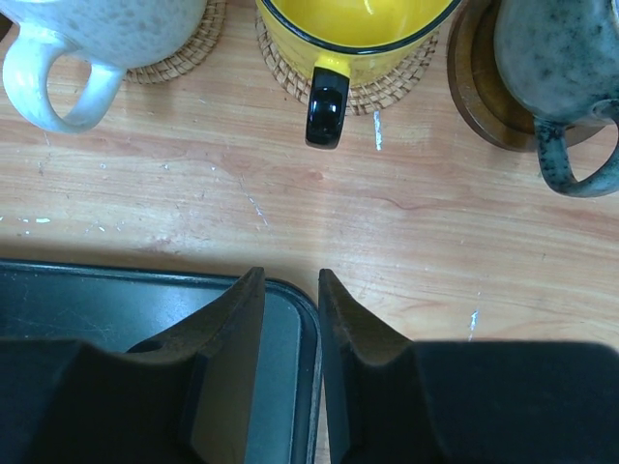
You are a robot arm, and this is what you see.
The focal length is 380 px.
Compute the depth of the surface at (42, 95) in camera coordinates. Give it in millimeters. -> 150
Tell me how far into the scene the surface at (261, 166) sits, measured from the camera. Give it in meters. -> 0.234
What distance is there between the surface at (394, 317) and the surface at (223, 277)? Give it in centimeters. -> 11.5
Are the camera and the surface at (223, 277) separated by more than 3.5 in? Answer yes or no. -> Yes
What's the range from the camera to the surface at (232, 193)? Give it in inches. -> 9.3
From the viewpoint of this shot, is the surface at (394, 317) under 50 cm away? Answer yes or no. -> Yes
